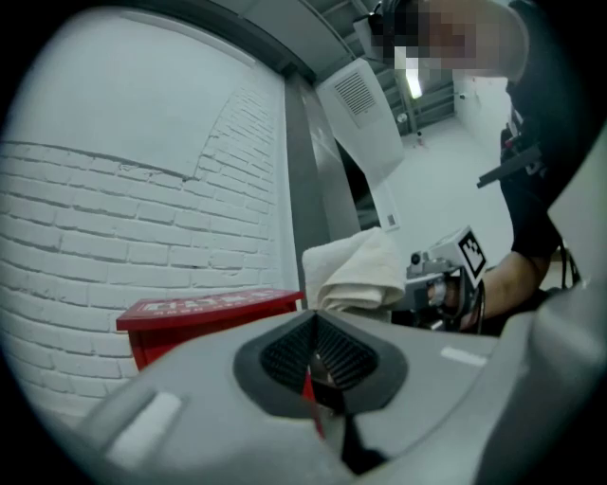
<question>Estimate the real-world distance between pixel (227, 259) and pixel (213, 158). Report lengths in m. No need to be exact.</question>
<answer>0.43</answer>
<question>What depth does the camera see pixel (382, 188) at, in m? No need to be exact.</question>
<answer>2.92</answer>
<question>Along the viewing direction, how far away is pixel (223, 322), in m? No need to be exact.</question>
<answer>0.21</answer>
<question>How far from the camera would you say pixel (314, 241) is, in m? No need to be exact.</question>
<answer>0.58</answer>
